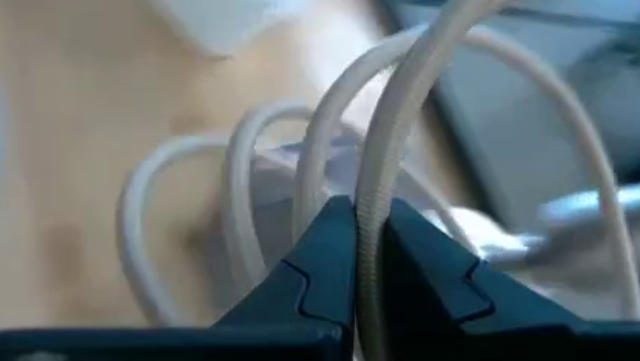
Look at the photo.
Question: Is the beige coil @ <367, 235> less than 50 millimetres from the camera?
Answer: nope

